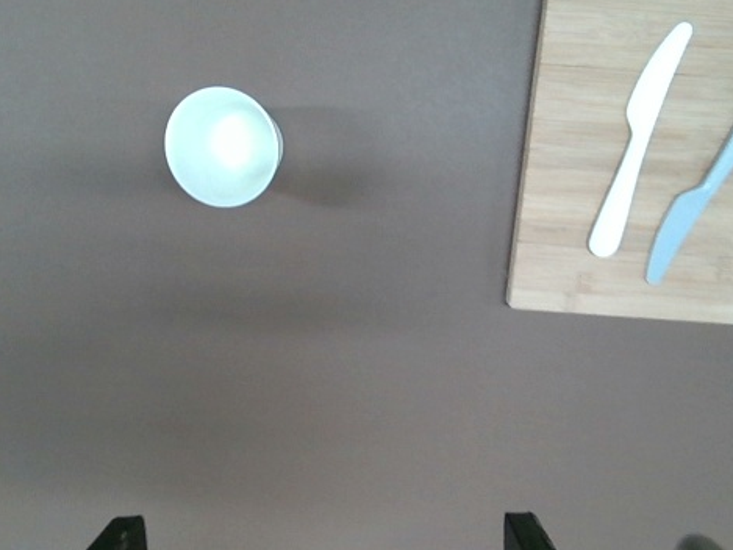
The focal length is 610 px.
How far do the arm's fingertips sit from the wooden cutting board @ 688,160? 41.2 centimeters
